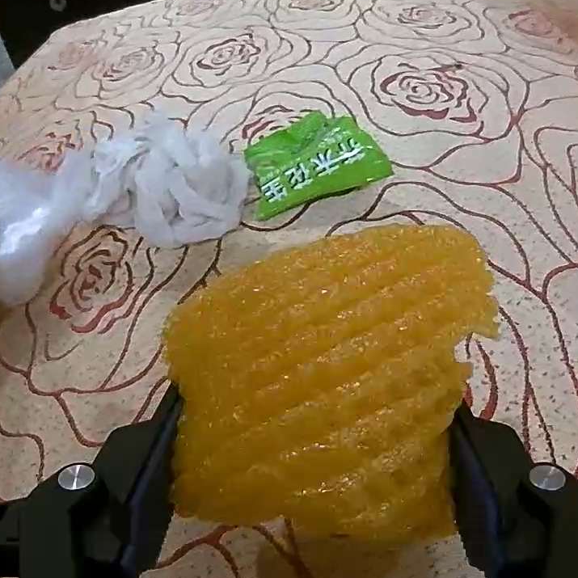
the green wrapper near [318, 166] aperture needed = 2in
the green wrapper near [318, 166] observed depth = 8in
